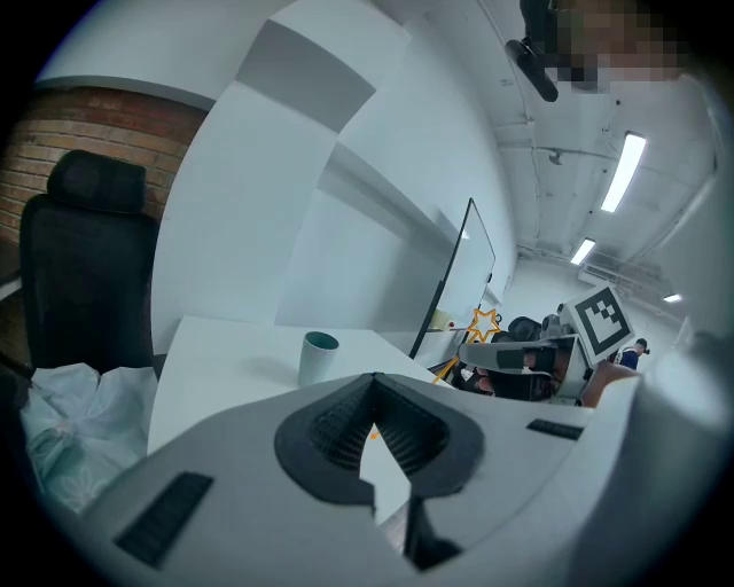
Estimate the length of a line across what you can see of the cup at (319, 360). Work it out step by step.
True span ≈ 6.5 cm
Opposite edges: (301, 357), (332, 362)
Apparent span = √((332 − 301)² + (362 − 357)²) = 31 px
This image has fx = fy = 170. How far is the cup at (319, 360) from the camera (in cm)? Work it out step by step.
Depth = focal length × true span ÷ apparent span = 170 × 6.5 ÷ 31 = 35.6 cm
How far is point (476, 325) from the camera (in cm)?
20.2
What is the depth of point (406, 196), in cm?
80.6
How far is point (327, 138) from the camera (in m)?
0.470
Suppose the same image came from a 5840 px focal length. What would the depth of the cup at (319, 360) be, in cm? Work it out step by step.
Depth = focal length × true span ÷ apparent span = 5840 × 6.5 ÷ 31 = 1224.5 cm
